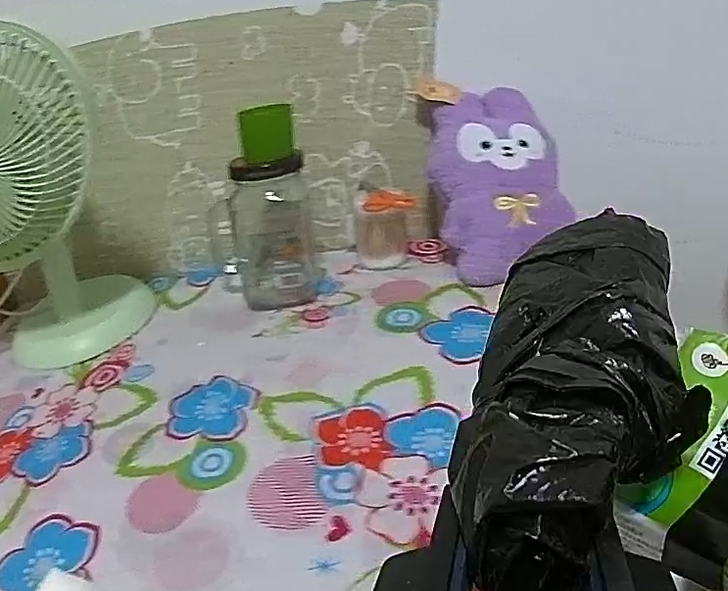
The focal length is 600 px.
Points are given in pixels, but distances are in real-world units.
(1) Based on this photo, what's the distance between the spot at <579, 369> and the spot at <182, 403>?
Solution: Roughly 41 centimeters in a straight line.
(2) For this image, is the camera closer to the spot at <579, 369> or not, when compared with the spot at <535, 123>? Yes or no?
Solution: Yes.
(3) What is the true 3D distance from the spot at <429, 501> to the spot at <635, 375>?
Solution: Approximately 25 centimeters.
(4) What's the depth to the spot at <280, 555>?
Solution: Maybe 31 centimeters.
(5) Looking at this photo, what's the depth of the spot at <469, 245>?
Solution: Its depth is about 58 centimeters.
